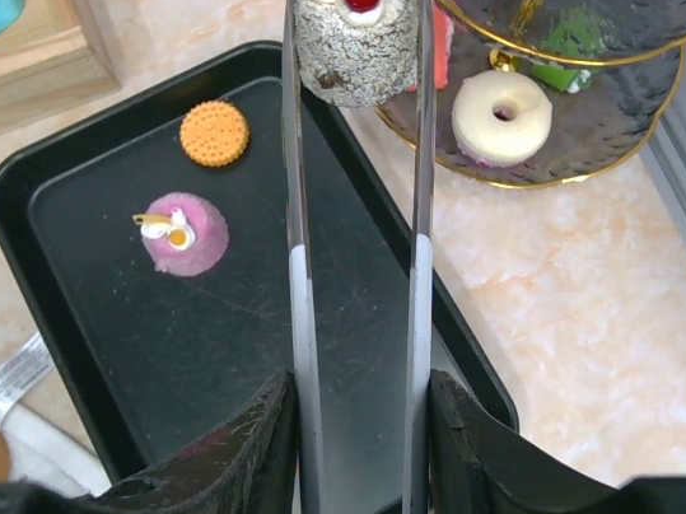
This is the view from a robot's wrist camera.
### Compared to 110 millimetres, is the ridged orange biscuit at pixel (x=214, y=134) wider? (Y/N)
N

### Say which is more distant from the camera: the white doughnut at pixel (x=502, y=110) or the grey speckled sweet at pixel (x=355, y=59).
The white doughnut

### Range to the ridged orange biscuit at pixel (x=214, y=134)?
Approximately 39 centimetres

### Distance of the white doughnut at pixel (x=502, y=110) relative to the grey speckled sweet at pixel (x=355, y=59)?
Approximately 24 centimetres

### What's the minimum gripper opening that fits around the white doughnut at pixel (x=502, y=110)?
Approximately 7 centimetres

